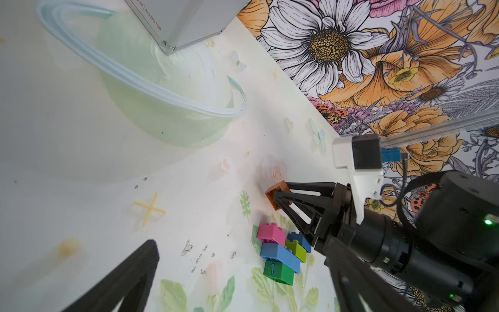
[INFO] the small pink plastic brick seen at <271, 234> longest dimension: 4.2 cm
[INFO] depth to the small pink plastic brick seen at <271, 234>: 26.1 cm
